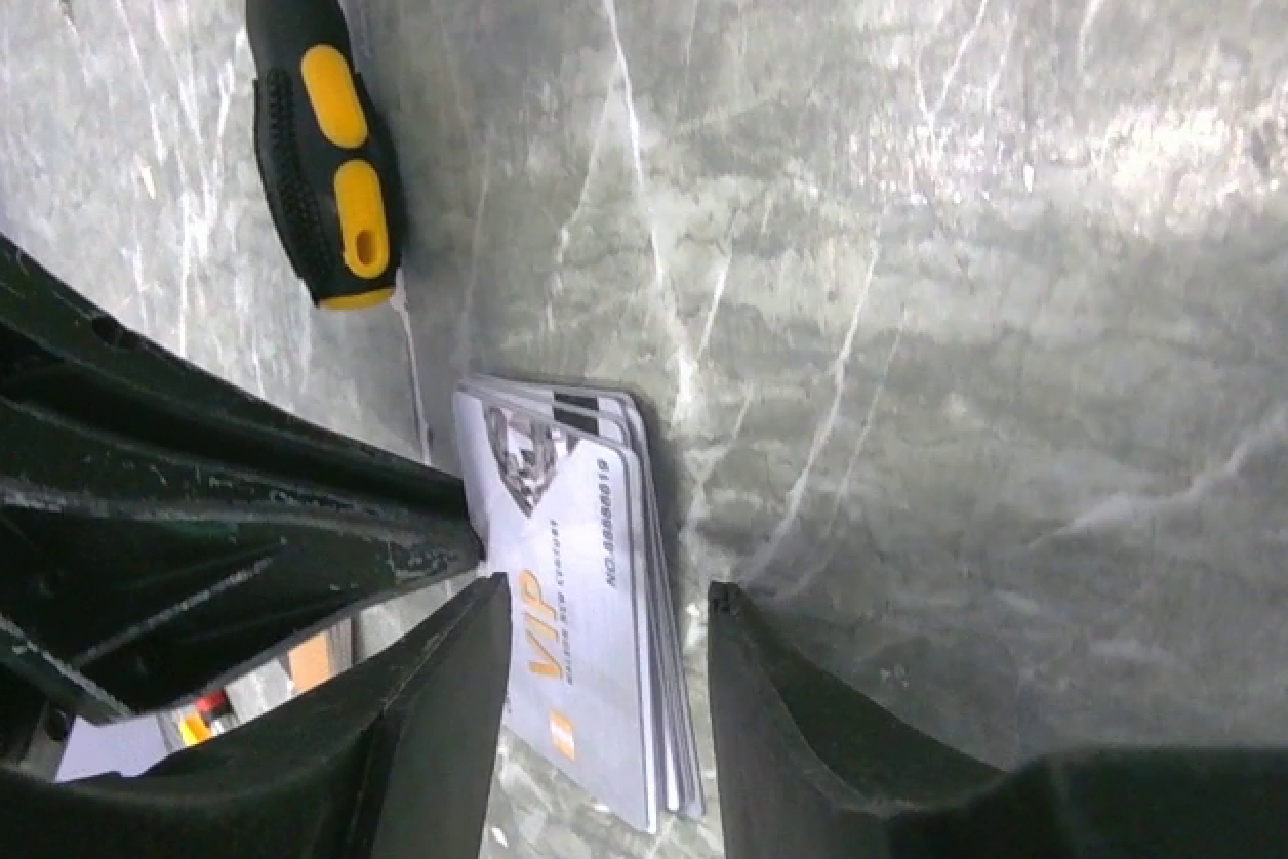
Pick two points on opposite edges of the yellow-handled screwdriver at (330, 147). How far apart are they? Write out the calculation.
Actual size: about 2.6 cm
Edge pixels: (258, 164), (389, 135)
Size in pixels = sqrt((389 - 258)^2 + (164 - 135)^2) = 134 px
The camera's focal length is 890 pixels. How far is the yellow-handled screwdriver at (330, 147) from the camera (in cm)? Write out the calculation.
Distance = focal length * actual size / size in pixels = 890 * 2.6 / 134 = 17.3 cm
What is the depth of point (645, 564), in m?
0.156
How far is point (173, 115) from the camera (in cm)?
27.9
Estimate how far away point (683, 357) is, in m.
0.142
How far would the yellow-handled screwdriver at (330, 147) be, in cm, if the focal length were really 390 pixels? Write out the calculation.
Distance = focal length * actual size / size in pixels = 390 * 2.6 / 134 = 7.6 cm
